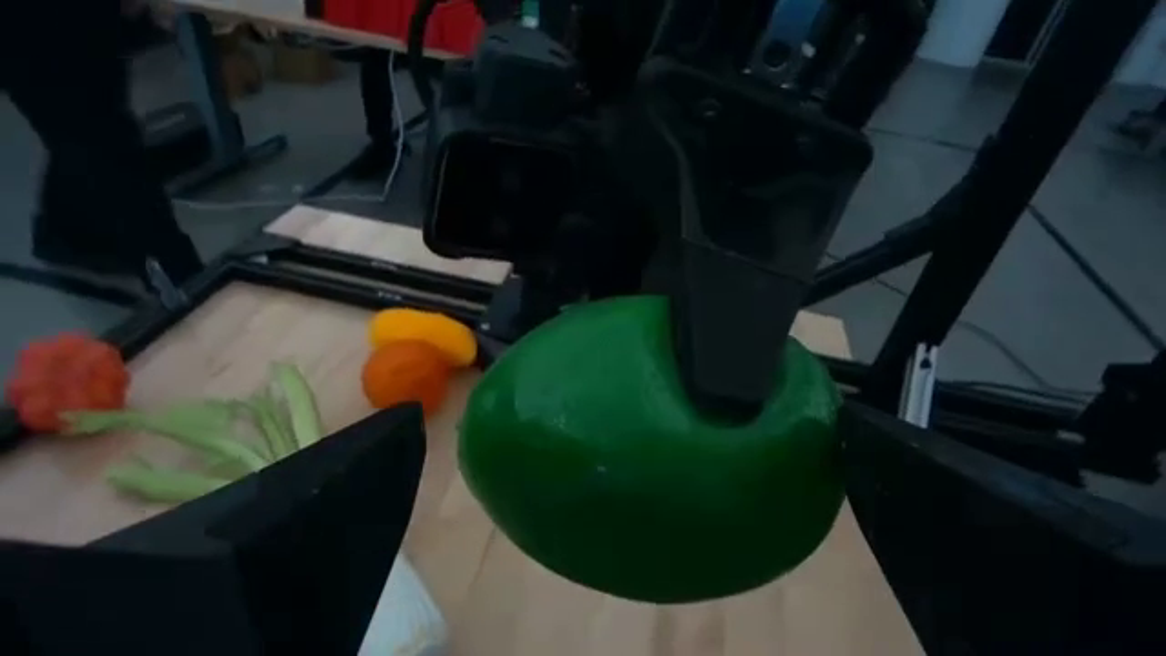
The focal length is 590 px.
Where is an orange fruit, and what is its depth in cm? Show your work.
Pixel: (407, 367)
Edge pixels: (365, 368), (447, 383)
Apparent size = √((447 − 365)² + (383 − 368)²) = 83 px
Real size ≈ 7.3 cm
Distance = focal length × real size / apparent size = 590 × 7.3 / 83 = 51.9 cm
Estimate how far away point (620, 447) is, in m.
0.106
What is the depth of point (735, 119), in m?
0.139
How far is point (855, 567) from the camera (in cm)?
48.1
